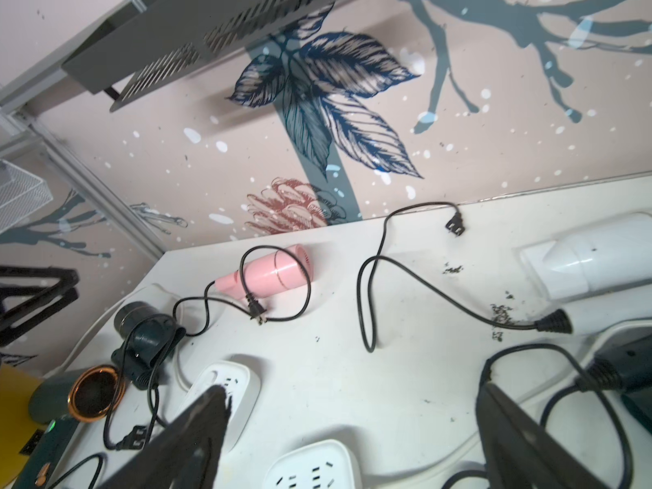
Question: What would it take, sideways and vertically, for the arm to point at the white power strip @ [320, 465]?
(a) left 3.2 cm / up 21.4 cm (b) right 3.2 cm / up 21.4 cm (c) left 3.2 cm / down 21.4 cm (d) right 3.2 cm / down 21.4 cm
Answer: (c) left 3.2 cm / down 21.4 cm

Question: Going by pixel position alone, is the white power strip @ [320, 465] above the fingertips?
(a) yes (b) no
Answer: (b) no

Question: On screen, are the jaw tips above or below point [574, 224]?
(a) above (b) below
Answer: (b) below

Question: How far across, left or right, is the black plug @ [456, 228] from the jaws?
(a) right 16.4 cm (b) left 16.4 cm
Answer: (a) right 16.4 cm

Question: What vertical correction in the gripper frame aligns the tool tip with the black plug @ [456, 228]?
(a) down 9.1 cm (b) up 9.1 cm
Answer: (a) down 9.1 cm

